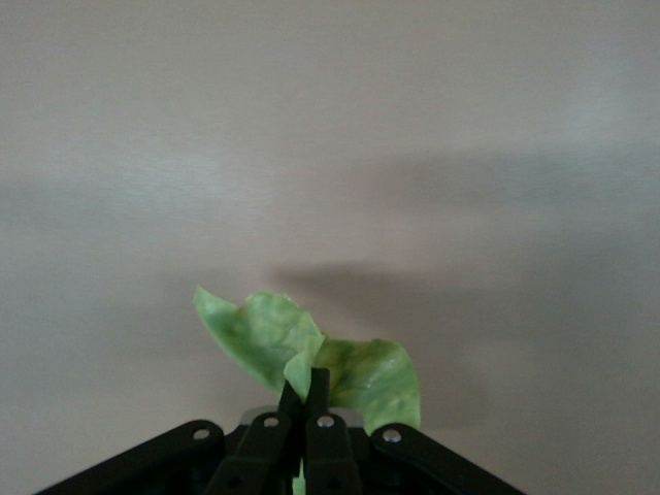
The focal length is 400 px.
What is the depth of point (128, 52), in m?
0.236
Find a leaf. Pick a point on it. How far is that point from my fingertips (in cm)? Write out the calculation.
Where the fingertips would meet: at (308, 403), depth ≈ 16.4 cm
Leaf: at (271, 335), depth ≈ 15.4 cm
Forward = object depth - fingertip depth = 15.4 - 16.4 = -1.0 cm
Right of the fingertips ≈ -1.3 cm
Down from the fingertips ≈ -3.0 cm
Total distance = √(forward² + right² + down²) = √((-1.0)² + (-1.3)² + (-3.0)²) = 3.4 cm
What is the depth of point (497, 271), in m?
0.252
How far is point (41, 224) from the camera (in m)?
0.256
